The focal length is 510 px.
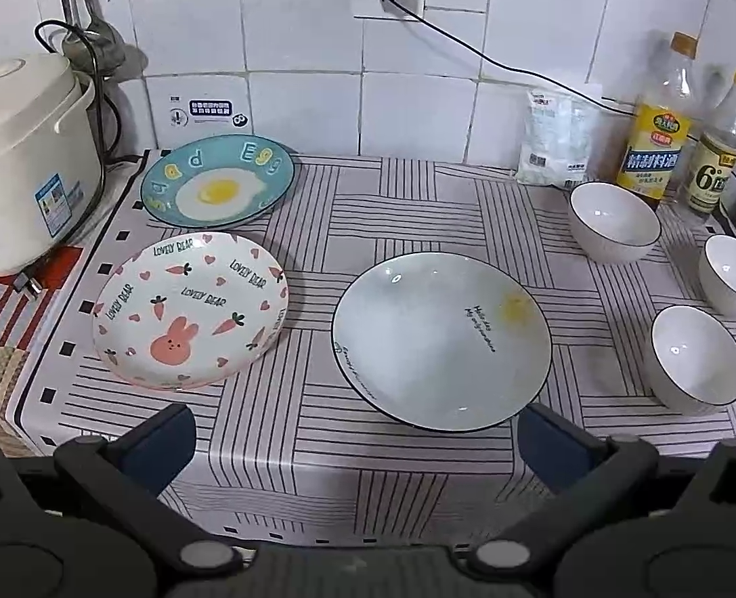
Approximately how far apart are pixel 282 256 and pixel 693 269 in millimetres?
553

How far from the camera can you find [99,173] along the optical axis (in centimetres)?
62.3

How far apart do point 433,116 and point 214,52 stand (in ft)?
1.011

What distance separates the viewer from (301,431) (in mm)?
446

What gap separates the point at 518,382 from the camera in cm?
48.1

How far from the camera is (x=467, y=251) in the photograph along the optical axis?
0.598m

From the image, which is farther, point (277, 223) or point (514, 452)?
point (277, 223)

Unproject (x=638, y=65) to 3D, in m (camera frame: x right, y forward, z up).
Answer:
(0.371, 0.567, 0.317)

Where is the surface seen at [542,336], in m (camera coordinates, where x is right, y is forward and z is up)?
(0.181, 0.504, -0.039)

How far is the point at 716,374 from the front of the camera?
43.6 cm

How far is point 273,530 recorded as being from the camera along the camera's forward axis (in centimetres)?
53.1

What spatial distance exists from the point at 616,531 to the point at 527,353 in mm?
459

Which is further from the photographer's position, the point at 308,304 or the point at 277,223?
the point at 277,223

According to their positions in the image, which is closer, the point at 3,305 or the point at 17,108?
the point at 17,108

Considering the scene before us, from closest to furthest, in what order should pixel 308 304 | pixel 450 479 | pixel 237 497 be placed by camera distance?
pixel 450 479, pixel 237 497, pixel 308 304

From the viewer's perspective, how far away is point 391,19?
557 mm

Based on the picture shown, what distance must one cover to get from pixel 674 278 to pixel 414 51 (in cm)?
45.0

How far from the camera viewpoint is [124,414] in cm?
44.1

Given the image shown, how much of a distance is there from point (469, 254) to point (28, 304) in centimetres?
53.7

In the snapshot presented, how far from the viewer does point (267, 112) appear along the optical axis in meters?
0.668

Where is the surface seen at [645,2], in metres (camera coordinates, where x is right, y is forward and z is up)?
(0.354, 0.489, 0.373)

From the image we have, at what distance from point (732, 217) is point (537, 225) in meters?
0.428

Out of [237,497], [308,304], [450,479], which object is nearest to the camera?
[450,479]
